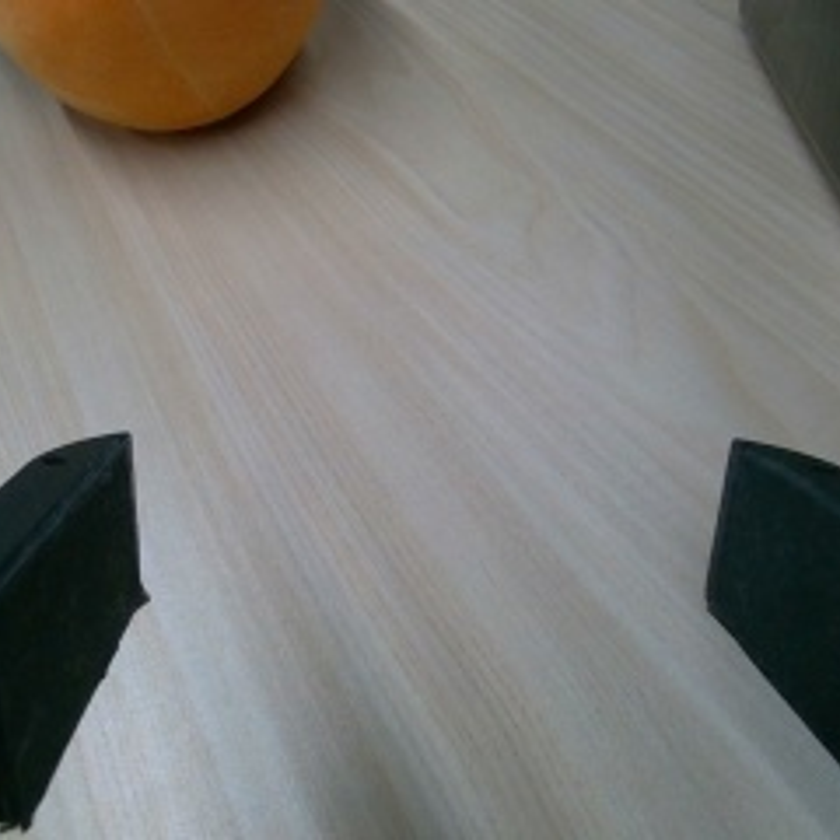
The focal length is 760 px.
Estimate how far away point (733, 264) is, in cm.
20.2
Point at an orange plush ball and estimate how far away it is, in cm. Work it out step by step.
Location: (155, 64)
Edge pixels: (19, 64), (288, 64)
Size in the image = 288 - 19 = 269 px
Actual size: about 8.7 cm
Depth = focal length * actual size / size in the image = 760 * 8.7 / 269 = 24.6 cm
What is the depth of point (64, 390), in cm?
20.7
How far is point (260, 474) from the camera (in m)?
0.18
